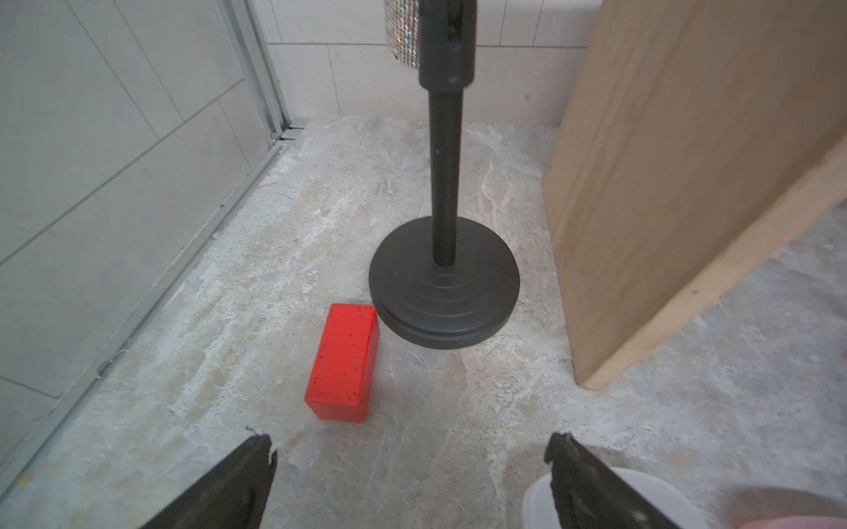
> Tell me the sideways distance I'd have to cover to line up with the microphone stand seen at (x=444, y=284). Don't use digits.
Right: two centimetres
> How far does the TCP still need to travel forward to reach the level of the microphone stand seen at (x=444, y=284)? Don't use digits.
Twelve centimetres
